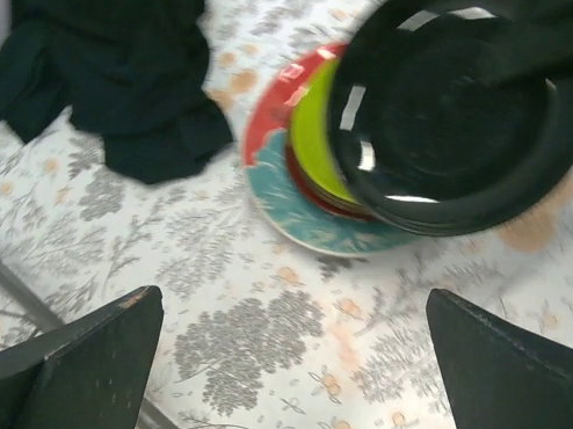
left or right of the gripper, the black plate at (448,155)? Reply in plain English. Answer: Right, I think.
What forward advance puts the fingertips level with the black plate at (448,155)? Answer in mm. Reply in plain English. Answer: Estimated 133 millimetres.
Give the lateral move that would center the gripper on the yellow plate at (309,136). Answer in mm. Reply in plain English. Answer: 9 millimetres to the right.
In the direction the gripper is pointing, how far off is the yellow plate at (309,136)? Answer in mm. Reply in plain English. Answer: About 227 millimetres, forward only.
